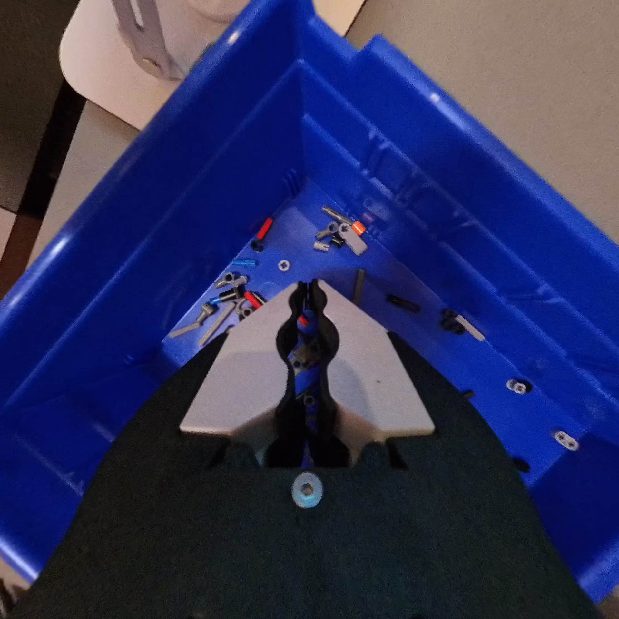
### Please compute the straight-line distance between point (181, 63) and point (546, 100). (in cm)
24.3

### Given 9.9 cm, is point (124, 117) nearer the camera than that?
no

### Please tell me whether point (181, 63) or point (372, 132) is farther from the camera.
point (181, 63)

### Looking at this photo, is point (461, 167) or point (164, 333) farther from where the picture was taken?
point (164, 333)

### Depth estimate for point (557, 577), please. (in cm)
4.2

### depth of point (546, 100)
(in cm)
17.1

